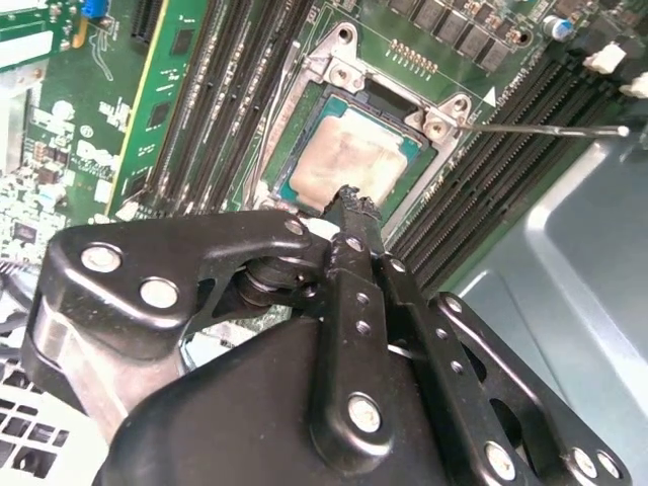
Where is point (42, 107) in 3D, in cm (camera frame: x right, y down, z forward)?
(-12.1, -5.8, 17.1)

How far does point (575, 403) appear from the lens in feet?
0.462

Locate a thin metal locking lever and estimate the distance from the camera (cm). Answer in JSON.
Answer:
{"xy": [547, 130], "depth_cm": 12.5}

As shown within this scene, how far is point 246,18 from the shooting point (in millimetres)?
150

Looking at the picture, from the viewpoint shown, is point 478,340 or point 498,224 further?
point 498,224

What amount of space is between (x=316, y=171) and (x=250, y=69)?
50mm

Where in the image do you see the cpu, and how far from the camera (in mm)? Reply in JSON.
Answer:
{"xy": [355, 156], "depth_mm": 174}

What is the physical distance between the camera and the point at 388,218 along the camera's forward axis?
20.0 cm

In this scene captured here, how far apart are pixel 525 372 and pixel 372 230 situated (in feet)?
0.217

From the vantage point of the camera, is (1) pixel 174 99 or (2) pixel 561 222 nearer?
(1) pixel 174 99

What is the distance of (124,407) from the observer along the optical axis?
0.192 ft

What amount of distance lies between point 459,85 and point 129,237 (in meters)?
0.142

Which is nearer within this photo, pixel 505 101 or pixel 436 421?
pixel 436 421

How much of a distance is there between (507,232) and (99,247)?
19.0 cm

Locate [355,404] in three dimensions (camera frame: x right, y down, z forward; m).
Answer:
(0.005, 0.025, 0.062)

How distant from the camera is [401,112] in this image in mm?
170

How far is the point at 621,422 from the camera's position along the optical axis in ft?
0.413

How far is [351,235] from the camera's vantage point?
0.417 feet

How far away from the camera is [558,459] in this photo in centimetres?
7.9
